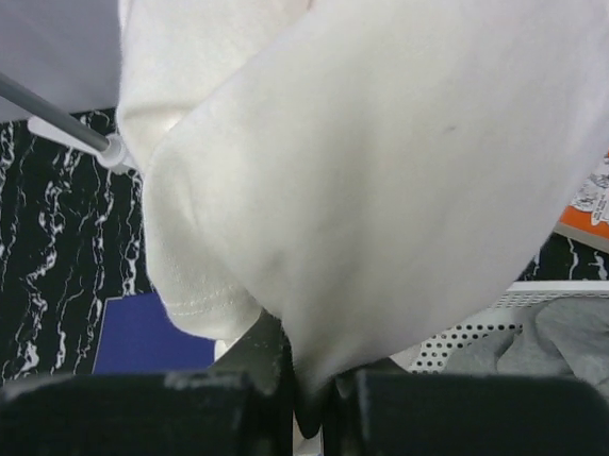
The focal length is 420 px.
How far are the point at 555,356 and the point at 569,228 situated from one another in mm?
167

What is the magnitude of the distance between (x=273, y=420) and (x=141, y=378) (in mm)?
26

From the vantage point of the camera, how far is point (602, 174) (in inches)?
18.91

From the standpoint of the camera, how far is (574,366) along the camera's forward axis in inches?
14.55

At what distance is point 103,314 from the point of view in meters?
0.607

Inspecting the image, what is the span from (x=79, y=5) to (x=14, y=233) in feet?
1.306

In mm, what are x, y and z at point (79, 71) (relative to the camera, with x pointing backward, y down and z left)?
(-627, -231, 333)

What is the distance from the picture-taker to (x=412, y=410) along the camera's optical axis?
31mm

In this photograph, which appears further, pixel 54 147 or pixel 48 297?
pixel 54 147

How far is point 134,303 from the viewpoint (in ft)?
1.952

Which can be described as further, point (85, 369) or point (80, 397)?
point (85, 369)

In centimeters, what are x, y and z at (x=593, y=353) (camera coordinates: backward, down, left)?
(-36.7, 11.5, -26.4)

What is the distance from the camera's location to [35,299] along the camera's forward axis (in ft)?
2.149

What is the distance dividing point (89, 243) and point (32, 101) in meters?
0.230

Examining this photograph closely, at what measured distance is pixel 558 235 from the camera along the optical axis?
1.635ft

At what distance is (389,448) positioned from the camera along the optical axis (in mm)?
32

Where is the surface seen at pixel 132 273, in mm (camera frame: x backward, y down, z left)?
(-625, 69, 257)

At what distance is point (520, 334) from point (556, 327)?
37 mm

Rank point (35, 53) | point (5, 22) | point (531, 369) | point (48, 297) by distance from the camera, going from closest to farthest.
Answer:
point (531, 369) < point (5, 22) < point (35, 53) < point (48, 297)

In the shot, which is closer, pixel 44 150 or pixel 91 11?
pixel 91 11

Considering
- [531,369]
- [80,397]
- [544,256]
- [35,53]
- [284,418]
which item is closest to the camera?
[80,397]

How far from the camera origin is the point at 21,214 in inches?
27.86

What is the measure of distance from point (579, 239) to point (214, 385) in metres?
0.559
